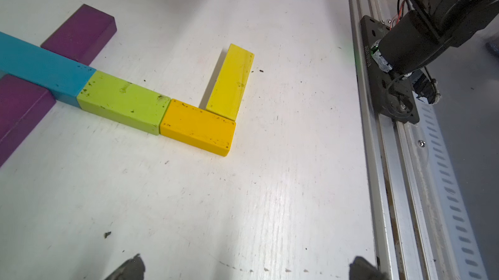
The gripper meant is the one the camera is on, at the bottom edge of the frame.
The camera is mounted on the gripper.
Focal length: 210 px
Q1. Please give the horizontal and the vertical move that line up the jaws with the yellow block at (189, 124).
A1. Left 4.7 centimeters, up 2.5 centimeters

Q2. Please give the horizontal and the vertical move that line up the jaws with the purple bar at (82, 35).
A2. Left 14.0 centimeters, up 8.7 centimeters

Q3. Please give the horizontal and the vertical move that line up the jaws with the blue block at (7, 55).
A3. Left 17.4 centimeters, up 7.6 centimeters

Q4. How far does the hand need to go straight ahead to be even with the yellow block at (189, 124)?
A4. 10.3 centimeters

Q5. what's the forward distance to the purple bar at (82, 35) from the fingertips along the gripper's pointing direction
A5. 14.1 centimeters

